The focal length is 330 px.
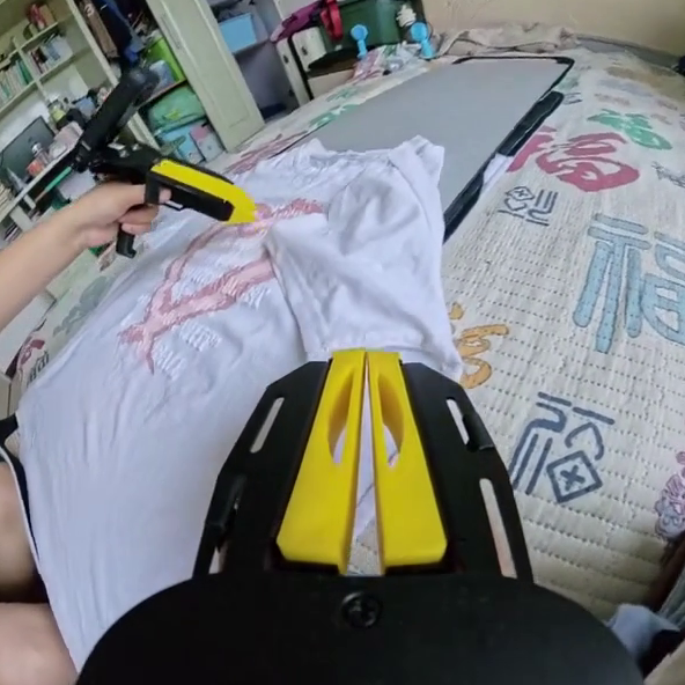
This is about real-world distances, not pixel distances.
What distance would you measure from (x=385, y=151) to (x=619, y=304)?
0.480 metres

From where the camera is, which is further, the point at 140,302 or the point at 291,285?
the point at 140,302

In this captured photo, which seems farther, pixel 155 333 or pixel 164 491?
pixel 155 333

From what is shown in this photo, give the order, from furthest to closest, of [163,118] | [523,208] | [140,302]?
[163,118], [140,302], [523,208]

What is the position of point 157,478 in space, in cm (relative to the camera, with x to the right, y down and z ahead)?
(-19.9, 14.0, 30.2)

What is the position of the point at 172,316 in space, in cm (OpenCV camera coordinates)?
(-25.5, -4.1, 46.0)

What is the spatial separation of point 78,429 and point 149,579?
11.87 inches

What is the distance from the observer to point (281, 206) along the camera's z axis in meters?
0.537

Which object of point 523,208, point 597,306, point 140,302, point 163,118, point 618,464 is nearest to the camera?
point 618,464

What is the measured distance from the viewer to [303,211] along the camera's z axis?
496 millimetres

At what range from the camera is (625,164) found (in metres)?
0.360

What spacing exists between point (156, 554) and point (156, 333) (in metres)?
0.311

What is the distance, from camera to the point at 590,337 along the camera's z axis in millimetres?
239

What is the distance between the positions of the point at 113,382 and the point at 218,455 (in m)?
0.273

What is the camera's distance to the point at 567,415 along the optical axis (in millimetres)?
211

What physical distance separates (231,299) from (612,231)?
48.5cm

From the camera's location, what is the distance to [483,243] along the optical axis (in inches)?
13.53

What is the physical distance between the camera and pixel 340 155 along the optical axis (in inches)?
23.56

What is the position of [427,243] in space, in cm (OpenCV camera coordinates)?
(9.5, -11.3, 35.6)

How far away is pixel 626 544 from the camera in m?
0.142

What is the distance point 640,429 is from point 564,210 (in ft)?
0.945

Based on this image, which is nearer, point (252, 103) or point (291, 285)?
point (291, 285)

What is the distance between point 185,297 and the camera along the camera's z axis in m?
0.477
